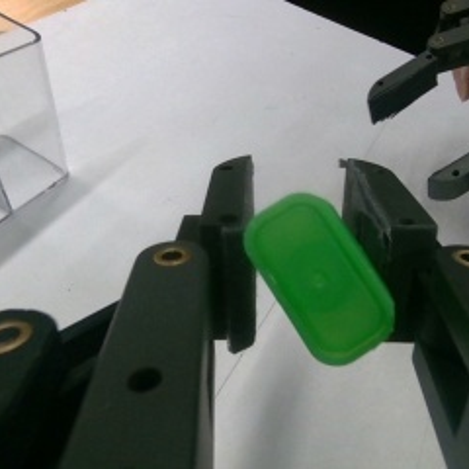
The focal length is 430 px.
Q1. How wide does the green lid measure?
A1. 1.9 cm

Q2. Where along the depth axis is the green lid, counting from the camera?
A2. 8.1 cm

